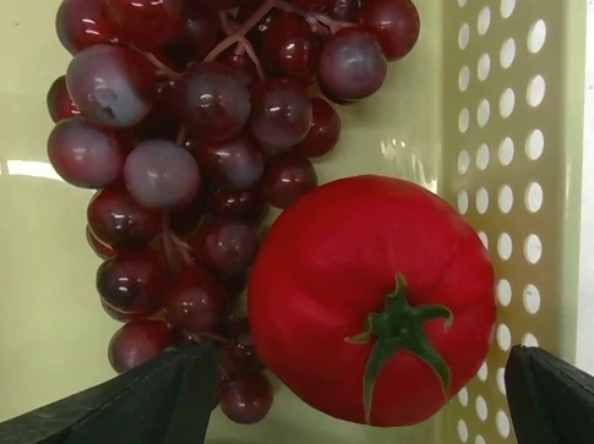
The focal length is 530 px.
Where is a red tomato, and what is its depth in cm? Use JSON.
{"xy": [371, 292], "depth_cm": 14.2}
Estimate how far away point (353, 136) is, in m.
0.207
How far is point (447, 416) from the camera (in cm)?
21.8
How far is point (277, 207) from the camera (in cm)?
17.3
